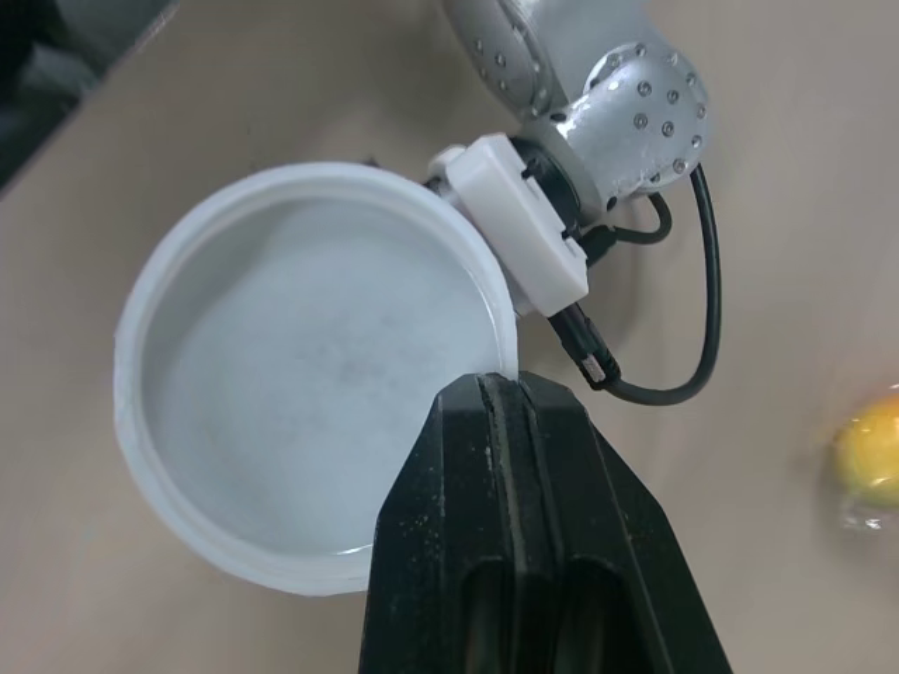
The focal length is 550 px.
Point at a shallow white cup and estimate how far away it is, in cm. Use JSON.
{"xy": [301, 316], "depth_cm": 10.7}
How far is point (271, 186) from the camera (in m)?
0.095
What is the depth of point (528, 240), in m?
0.156
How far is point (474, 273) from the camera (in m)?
0.104
